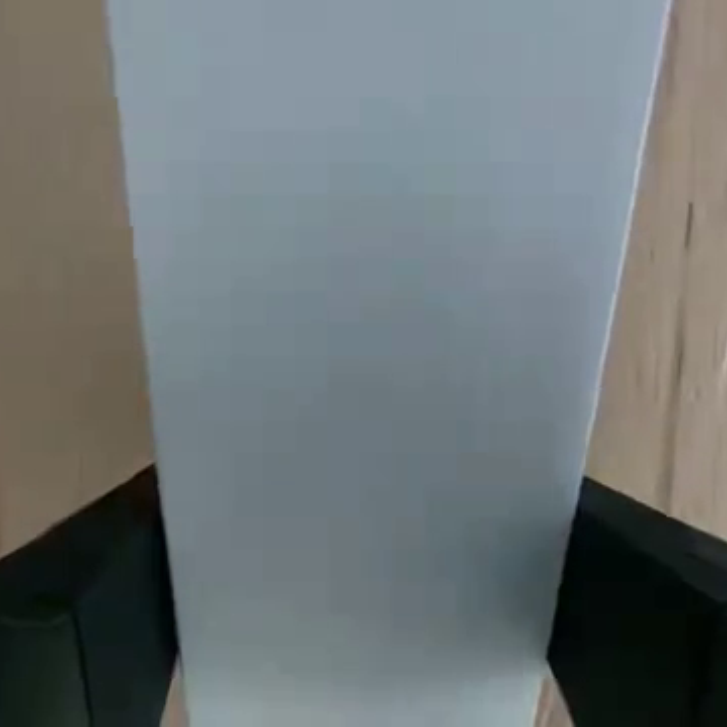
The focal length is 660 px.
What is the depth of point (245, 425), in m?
0.071
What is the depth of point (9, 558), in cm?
6.7
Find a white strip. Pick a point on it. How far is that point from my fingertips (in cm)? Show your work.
Where the fingertips would meet: pixel (359, 478), depth ≈ 10.9 cm
White strip: pixel (382, 144), depth ≈ 5.9 cm
Forward = object depth - fingertip depth = 5.9 - 10.9 = -5.0 cm
Right of the fingertips ≈ -0.3 cm
Down from the fingertips ≈ -3.8 cm
Total distance = sqrt(forward^2 + right^2 + down^2) = sqrt((-5.0)^2 + (-0.3)^2 + (-3.8)^2) = 6.3 cm
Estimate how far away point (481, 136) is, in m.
0.058
